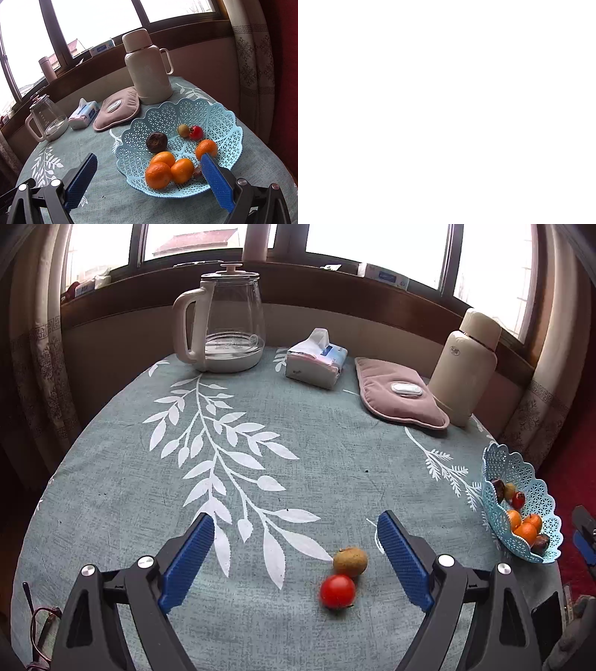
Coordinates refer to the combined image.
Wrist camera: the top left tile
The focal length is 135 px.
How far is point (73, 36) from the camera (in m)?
0.631
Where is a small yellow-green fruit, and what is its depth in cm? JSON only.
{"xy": [183, 130], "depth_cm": 26.3}
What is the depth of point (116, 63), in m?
0.620
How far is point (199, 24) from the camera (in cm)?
57.3
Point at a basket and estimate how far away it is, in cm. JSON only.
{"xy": [226, 114], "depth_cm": 21.5}
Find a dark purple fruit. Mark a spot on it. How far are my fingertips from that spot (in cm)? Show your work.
Where the fingertips would meet: pixel (149, 154), depth ≈ 12.9 cm
Dark purple fruit: pixel (156, 142), depth ≈ 25.7 cm
Ahead = object depth - fingertip depth = 25.7 - 12.9 = 12.8 cm
Right of the fingertips ≈ 1.6 cm
Down from the fingertips ≈ 1.1 cm
Distance = sqrt(ahead^2 + right^2 + down^2) = sqrt(12.8^2 + 1.6^2 + 1.1^2) = 12.9 cm
